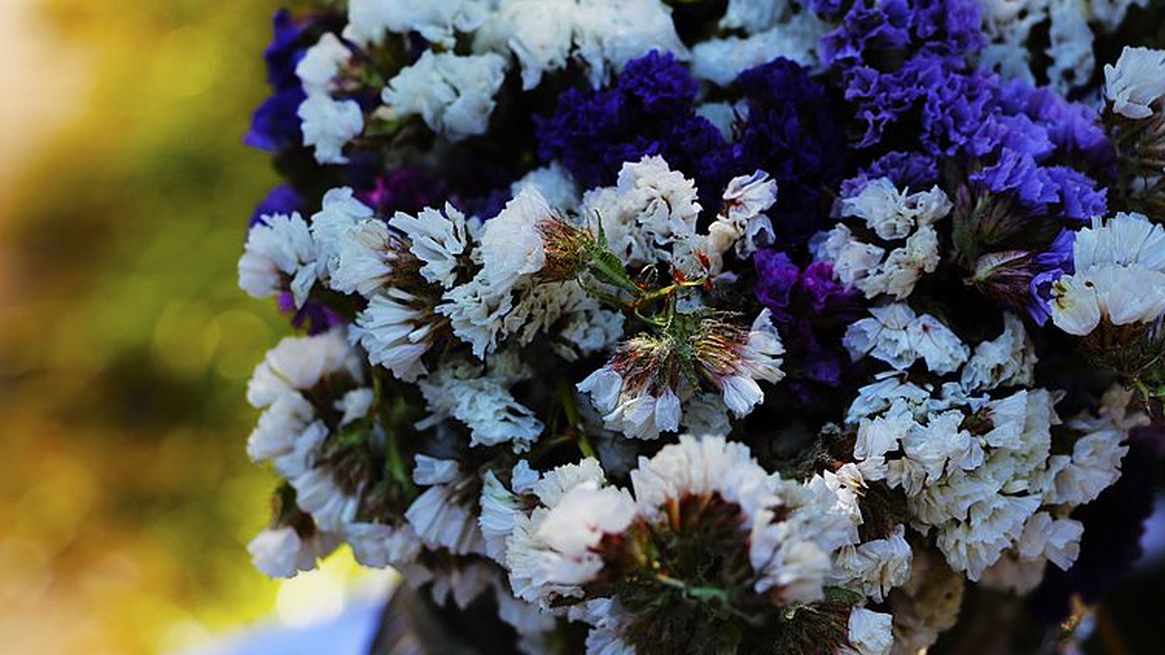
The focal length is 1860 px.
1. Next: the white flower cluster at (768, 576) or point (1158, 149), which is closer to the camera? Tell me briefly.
Looks like the white flower cluster at (768, 576).
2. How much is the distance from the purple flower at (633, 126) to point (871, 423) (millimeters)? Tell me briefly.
~87 mm
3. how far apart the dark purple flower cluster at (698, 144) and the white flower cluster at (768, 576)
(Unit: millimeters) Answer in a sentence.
I'd say 106 mm.
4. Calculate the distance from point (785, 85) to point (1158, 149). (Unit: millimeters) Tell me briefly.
Roughly 85 mm in a straight line.
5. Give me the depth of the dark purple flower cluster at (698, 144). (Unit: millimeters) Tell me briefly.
415 mm or so.
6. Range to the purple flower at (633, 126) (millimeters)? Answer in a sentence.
I'd say 419 mm.
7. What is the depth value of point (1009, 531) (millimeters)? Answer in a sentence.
That's 398 mm.
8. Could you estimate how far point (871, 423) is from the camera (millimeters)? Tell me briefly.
Estimated at 397 mm.
